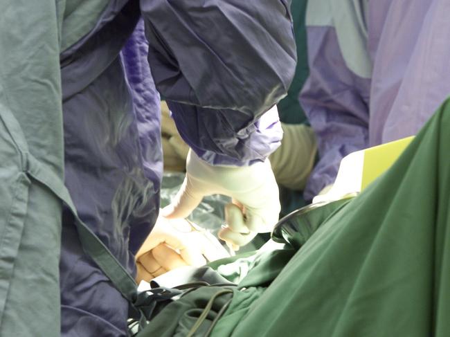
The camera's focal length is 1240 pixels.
1. I'd like to know the width of the latex glove at pixel (235, 186). In metres, please.
0.11 m
2. What's the distance to the latex glove at pixel (235, 186) from the camera position in metres?
1.28 m
